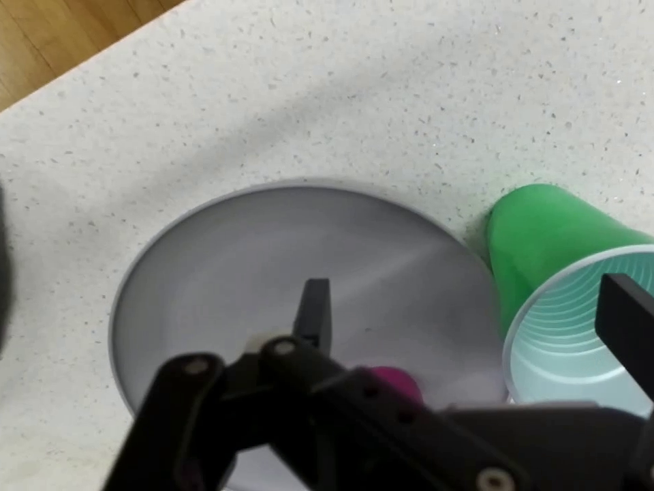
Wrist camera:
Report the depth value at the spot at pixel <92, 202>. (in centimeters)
30.5 centimeters
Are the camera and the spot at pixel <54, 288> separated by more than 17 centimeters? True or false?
true
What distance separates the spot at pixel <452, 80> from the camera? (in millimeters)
257 millimeters
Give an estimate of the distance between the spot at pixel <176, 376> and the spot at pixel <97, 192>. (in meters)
0.230 meters
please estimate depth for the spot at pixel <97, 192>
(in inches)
11.9 inches
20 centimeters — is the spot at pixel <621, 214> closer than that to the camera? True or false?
false
